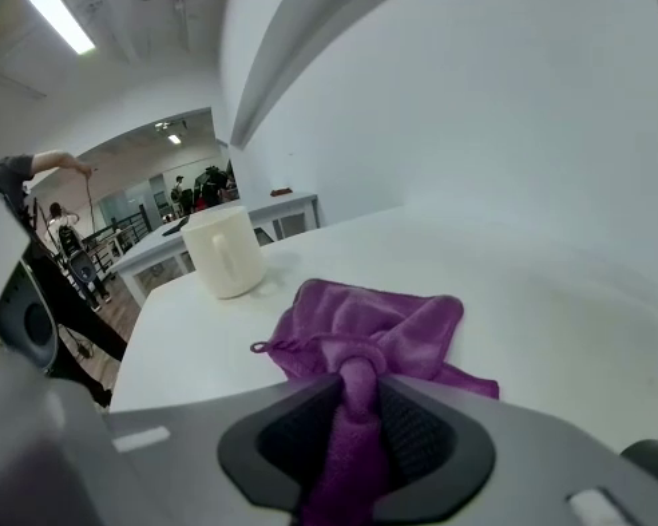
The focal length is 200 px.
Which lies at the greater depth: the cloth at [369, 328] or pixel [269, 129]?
pixel [269, 129]

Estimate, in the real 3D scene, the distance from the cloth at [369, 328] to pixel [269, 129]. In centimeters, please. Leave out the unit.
160.5

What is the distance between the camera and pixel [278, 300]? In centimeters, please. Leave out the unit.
21.4

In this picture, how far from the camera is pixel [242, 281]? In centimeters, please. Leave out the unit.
21.9

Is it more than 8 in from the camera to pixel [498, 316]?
no

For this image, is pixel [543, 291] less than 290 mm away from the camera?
yes

